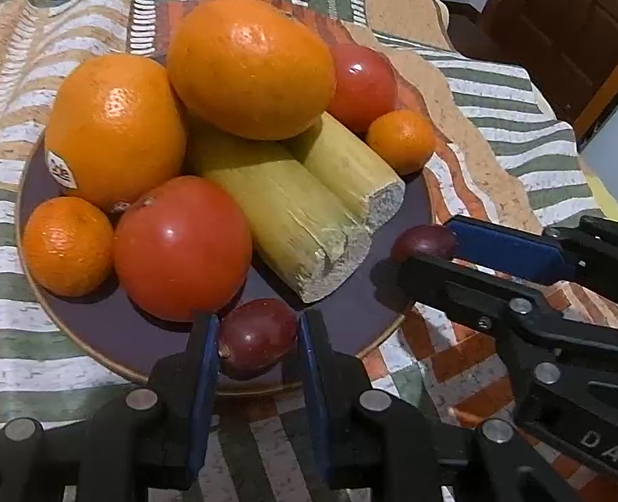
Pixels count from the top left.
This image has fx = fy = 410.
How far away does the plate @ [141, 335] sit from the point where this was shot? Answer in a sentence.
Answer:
In camera coordinates, the plate @ [141, 335] has a depth of 13.4 cm.
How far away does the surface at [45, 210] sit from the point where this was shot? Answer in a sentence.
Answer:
In camera coordinates, the surface at [45, 210] has a depth of 11.9 cm.
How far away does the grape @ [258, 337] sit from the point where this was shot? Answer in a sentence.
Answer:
In camera coordinates, the grape @ [258, 337] has a depth of 11.5 cm.
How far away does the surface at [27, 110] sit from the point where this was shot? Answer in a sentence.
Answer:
In camera coordinates, the surface at [27, 110] has a depth of 16.1 cm.
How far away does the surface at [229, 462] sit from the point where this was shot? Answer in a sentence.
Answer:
In camera coordinates, the surface at [229, 462] has a depth of 12.6 cm.
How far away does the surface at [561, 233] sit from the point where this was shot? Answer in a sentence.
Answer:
In camera coordinates, the surface at [561, 233] has a depth of 14.3 cm.
